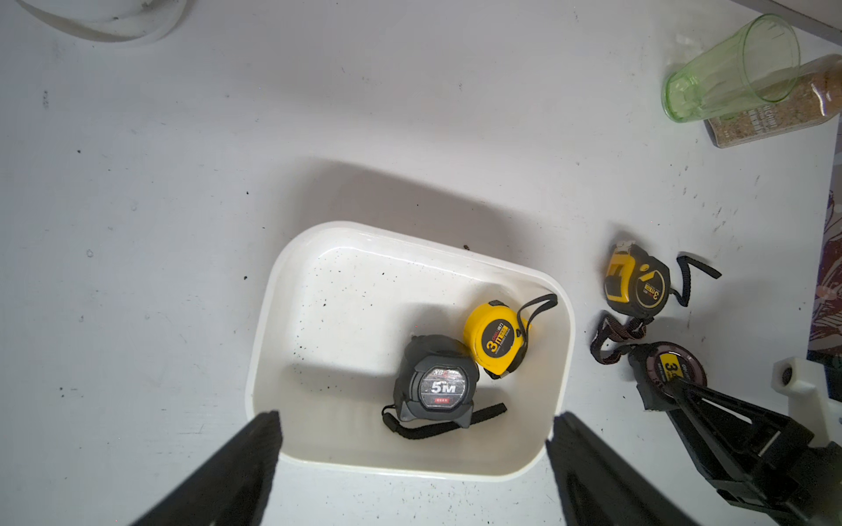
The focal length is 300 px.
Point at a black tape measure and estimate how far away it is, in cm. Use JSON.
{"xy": [440, 371], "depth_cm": 24.8}
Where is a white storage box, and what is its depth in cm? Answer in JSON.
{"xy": [364, 287], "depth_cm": 27.5}
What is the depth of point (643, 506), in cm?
6.1
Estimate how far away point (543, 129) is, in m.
0.311
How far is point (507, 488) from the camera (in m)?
0.318
